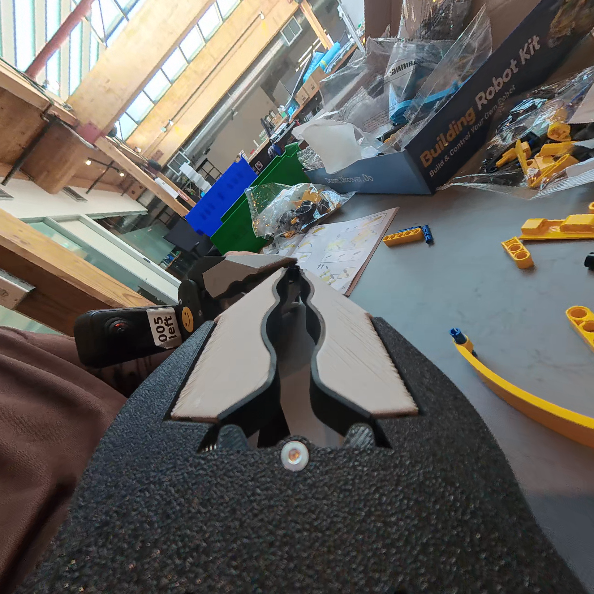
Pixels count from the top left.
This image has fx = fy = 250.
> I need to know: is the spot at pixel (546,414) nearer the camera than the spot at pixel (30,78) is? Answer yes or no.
yes
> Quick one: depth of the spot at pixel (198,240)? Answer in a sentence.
Seen from the camera, the spot at pixel (198,240) lies at a depth of 3.32 m.
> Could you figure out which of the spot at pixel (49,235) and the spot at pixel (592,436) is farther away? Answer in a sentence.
Measured from the camera, the farther of the spot at pixel (49,235) and the spot at pixel (592,436) is the spot at pixel (49,235).
